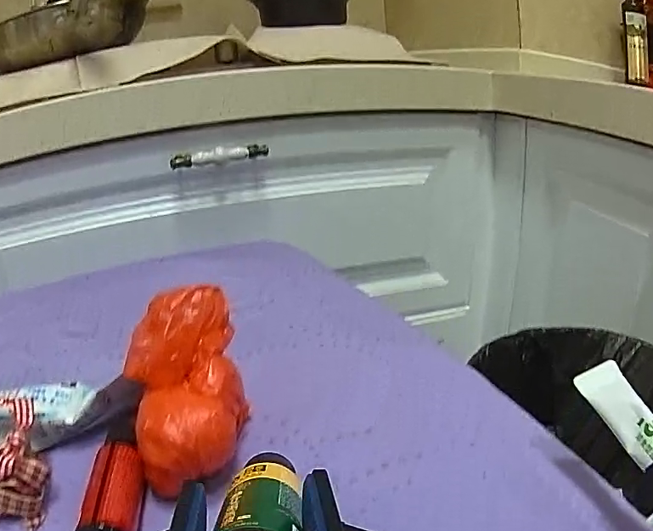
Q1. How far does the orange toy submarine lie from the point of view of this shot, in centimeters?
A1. Orange toy submarine not found.

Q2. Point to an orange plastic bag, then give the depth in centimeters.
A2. <190, 398>, 19.8 cm

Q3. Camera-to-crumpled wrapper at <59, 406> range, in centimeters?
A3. Approx. 22.4 cm.

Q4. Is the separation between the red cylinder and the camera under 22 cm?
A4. Yes.

